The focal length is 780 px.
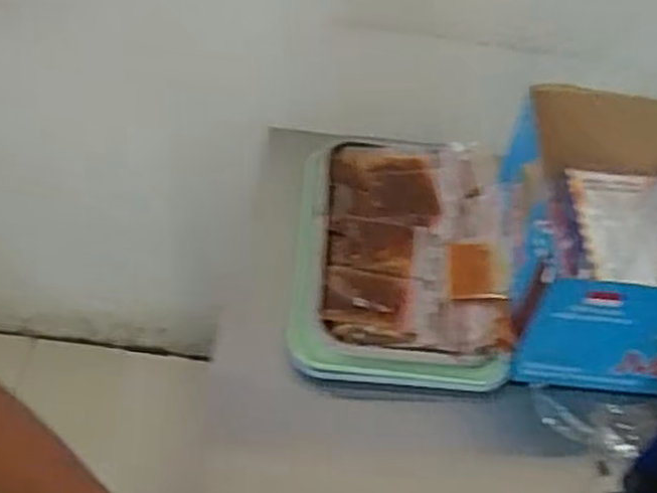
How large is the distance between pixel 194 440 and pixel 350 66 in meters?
0.906

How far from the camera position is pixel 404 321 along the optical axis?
0.785 m

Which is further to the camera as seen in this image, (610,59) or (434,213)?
(610,59)

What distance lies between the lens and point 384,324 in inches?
30.29

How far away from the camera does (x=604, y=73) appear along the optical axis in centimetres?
102.2

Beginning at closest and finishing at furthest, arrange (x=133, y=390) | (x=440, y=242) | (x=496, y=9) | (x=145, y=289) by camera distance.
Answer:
(x=440, y=242) < (x=496, y=9) < (x=145, y=289) < (x=133, y=390)

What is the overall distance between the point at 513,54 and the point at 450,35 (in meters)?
0.084

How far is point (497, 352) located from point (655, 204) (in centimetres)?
21.7

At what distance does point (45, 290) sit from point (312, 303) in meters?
0.788

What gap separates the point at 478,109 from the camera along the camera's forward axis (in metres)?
1.050

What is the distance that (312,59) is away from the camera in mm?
1056

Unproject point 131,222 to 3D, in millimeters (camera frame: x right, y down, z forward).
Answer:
(-325, -39, 1301)

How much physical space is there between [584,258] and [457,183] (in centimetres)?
16.8

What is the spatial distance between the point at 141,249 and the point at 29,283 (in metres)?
0.216

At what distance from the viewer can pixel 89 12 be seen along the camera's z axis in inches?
41.21

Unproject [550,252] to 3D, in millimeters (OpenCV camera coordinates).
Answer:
(200, 5, 697)

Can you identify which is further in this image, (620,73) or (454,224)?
(620,73)

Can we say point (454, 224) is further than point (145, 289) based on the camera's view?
No

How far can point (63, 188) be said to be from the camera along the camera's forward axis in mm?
1254

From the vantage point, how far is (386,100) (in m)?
1.069

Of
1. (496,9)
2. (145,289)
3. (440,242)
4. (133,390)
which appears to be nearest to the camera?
(440,242)

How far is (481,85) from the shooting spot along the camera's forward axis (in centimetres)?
102.3

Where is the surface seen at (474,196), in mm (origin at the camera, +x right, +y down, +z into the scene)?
(167, -57, 890)
